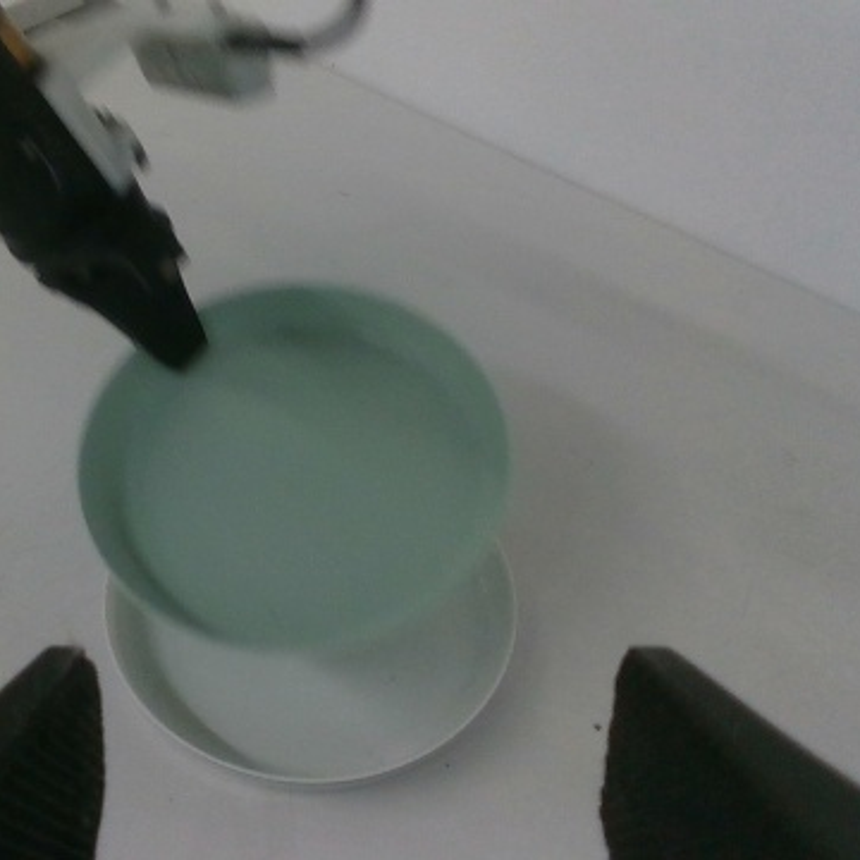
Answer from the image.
Question: Given the gripper's current pointing direction, how far ahead of the fingertips is the green bowl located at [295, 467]? Round it.
Answer: 0.32 m

Question: How far left/right must the TCP travel to sit in line with the green bowl? Round it.
Answer: 0.01 m to the left

